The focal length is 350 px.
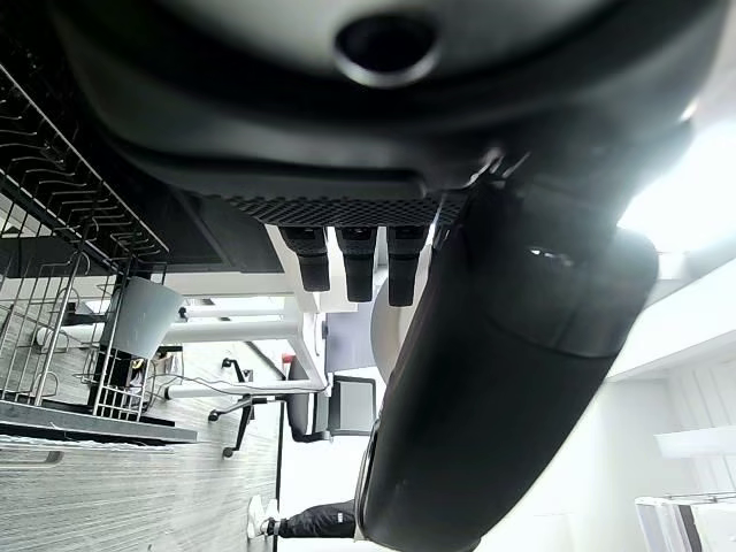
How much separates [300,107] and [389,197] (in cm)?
2.4

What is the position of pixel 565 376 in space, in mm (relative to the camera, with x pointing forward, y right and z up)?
(64, 33, -16)

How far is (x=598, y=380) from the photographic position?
2.60 inches

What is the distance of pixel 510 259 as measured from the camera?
2.39 inches

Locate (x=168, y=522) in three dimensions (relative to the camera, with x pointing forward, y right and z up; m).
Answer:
(1.424, -0.883, -0.952)

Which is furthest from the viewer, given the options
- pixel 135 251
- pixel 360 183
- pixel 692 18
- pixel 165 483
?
pixel 165 483

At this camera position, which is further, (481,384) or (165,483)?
(165,483)

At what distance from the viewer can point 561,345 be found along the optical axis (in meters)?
0.061

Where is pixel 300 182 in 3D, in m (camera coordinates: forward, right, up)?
(0.064, -0.015, 0.020)

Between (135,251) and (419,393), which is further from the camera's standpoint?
(135,251)

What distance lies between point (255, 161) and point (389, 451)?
0.227 ft

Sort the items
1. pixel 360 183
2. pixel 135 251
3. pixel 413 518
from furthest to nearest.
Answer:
1. pixel 135 251
2. pixel 413 518
3. pixel 360 183

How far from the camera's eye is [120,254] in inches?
24.14

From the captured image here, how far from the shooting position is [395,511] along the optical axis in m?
0.086

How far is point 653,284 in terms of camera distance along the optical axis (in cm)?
6.1

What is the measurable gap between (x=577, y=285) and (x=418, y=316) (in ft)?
0.106

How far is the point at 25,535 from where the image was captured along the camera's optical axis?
807 millimetres

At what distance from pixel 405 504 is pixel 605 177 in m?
0.080

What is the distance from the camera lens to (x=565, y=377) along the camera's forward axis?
0.064 metres

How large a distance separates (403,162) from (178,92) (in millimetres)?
35

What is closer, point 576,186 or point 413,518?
point 576,186

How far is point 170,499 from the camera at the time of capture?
1.455m

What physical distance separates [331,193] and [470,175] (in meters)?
0.027
